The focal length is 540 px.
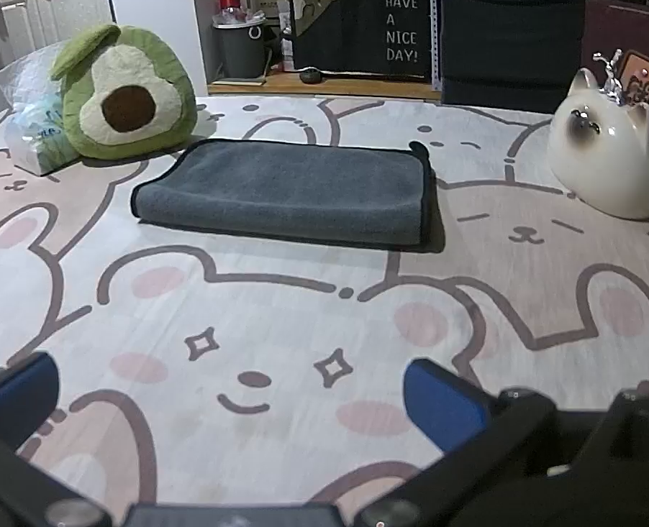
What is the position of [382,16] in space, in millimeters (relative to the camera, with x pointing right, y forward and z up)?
(279, 2119, 1047)

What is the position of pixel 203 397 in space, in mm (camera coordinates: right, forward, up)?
(-83, 363, -96)

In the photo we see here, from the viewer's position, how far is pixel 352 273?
46.9 centimetres

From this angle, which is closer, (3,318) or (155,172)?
(3,318)

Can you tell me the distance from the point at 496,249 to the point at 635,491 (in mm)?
449

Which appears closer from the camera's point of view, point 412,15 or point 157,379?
point 157,379

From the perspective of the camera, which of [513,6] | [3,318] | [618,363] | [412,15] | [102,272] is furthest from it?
[412,15]

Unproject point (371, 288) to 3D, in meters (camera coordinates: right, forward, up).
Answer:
(0.040, 0.452, -0.021)

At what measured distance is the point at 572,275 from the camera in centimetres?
45.4

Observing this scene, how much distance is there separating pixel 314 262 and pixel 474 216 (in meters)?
0.176

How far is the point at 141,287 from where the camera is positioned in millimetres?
460

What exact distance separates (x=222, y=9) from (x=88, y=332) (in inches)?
91.09

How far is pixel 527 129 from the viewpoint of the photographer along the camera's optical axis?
702 mm

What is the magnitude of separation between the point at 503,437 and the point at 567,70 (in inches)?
56.25

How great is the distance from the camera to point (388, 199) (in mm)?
537

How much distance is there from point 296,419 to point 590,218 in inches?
15.08

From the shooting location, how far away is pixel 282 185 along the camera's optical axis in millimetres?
570

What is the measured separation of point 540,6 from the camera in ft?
3.801

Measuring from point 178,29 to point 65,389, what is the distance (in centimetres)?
225.6

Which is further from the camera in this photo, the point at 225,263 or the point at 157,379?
the point at 225,263

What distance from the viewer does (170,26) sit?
222.9 cm

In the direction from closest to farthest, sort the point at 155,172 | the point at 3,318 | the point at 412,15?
the point at 3,318 → the point at 155,172 → the point at 412,15

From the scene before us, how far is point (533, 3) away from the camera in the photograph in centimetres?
115.9
